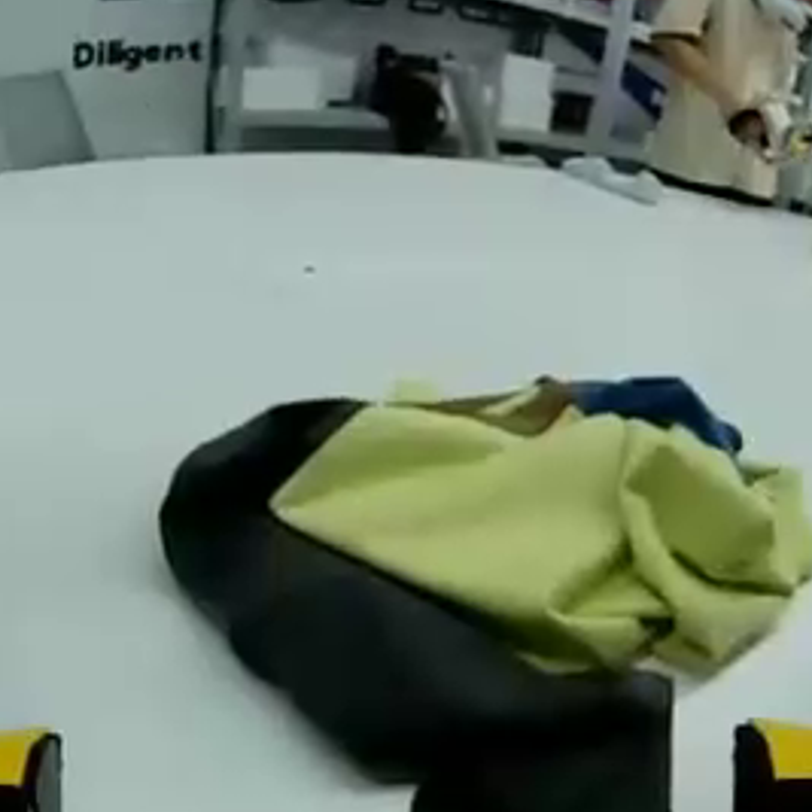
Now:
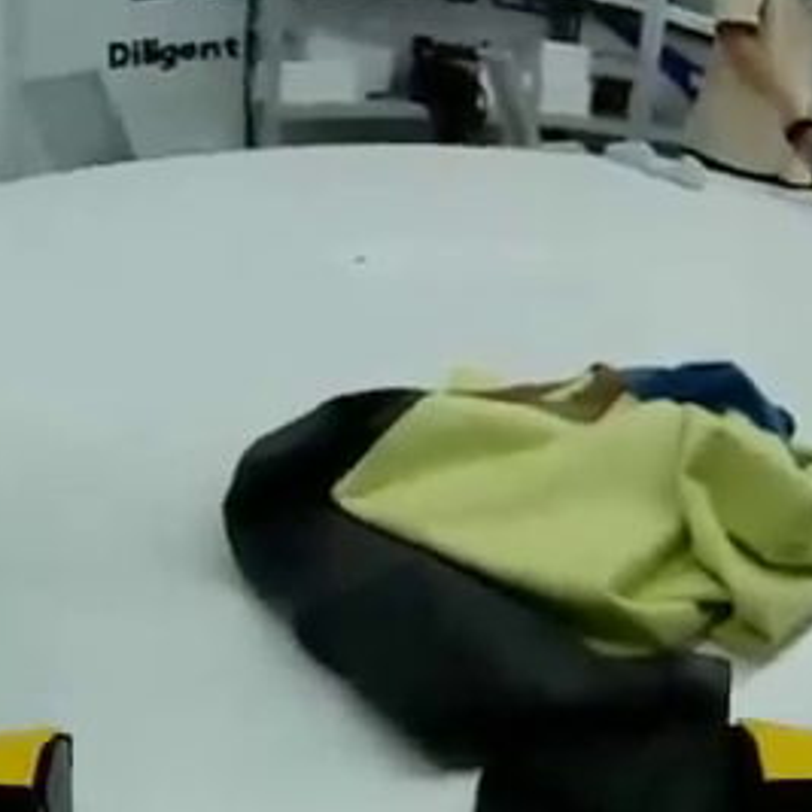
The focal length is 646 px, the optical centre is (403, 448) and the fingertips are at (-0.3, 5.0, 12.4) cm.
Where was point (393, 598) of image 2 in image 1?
[331, 610]
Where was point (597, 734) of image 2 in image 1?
[533, 751]
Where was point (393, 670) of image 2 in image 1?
[328, 683]
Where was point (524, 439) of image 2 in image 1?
[465, 452]
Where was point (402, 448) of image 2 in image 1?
[341, 459]
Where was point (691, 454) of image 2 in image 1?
[634, 469]
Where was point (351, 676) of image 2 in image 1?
[286, 689]
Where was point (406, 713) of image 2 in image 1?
[341, 727]
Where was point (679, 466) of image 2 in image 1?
[621, 481]
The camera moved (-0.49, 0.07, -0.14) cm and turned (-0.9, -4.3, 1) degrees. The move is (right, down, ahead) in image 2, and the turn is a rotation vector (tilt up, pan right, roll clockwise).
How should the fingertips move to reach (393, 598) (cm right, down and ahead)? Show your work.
In image 1: (331, 610)
Lens distortion: too large to triangulate
Depth ~ 21.7 cm
Right of the camera = (x - centre x) * depth / focal length = (393 - 403) * 21.7 / 646 = -0.3 cm
Down from the camera = (y - centre y) * depth / focal length = (598 - 448) * 21.7 / 646 = 5.0 cm
Offset = (right, down, depth) - fingertips = (-0.3, 5.0, 21.7) - (-0.3, 5.0, 12.4) = (0.0, 0.0, 9.3) cm
Would the fingertips close on that exact spot? no
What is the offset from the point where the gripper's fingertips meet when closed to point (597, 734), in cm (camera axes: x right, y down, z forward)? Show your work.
In image 1: (533, 751)
Lens distortion: too large to triangulate
Depth ~ 19.3 cm
Right of the camera ~ 6.5 cm
Down from the camera ~ 9.5 cm
Offset = (right, down, depth) - fingertips = (6.5, 9.5, 19.3) - (-0.3, 5.0, 12.4) = (6.8, 4.5, 6.9) cm
Would the fingertips close on that exact spot? no
